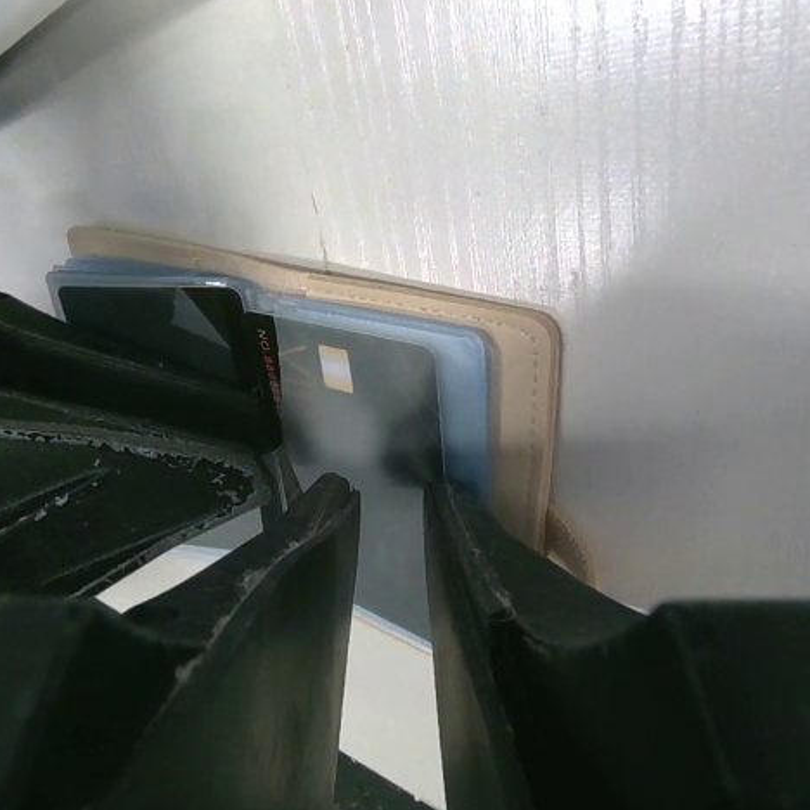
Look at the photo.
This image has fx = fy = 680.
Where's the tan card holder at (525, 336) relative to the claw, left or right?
right

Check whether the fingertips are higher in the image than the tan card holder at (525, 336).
no

